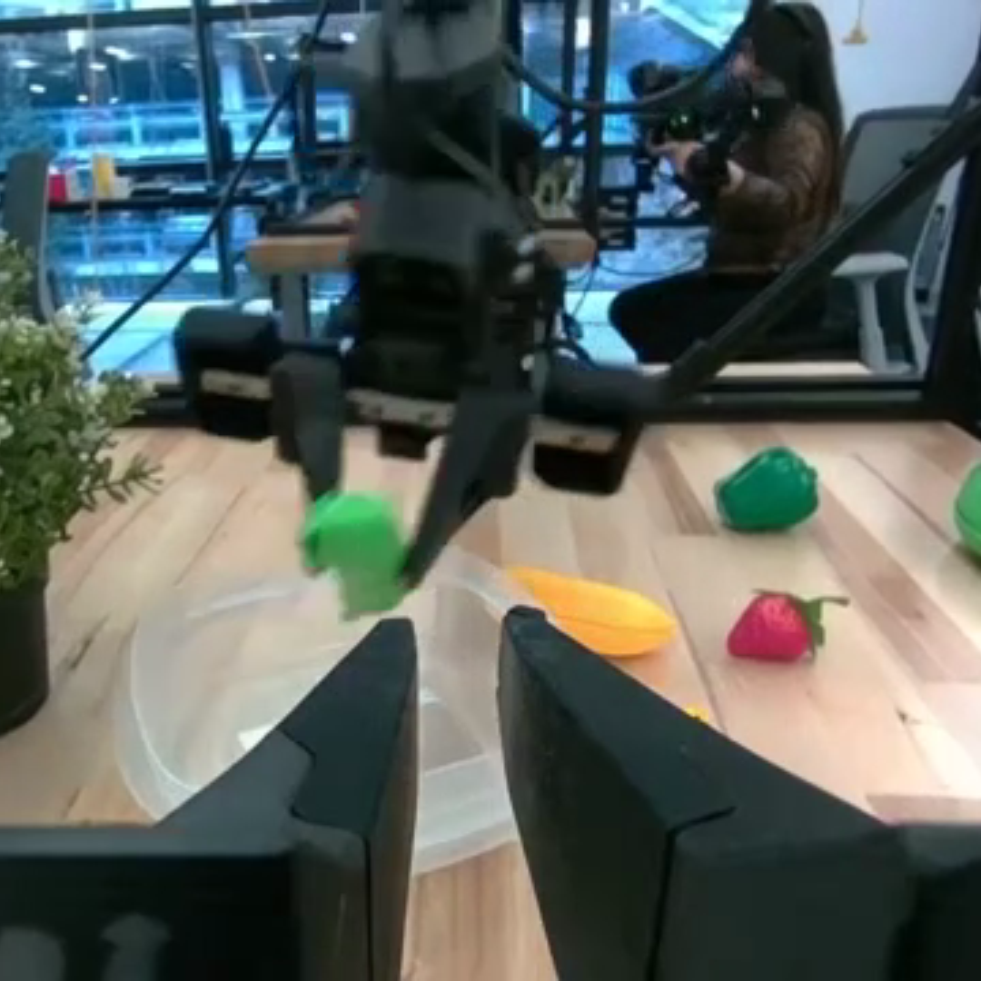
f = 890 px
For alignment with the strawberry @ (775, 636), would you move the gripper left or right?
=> Looks like right.
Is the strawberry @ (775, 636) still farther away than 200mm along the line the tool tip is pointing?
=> Yes.
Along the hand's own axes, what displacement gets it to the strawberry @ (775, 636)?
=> Move the gripper 179mm to the right, 145mm down and 269mm forward.
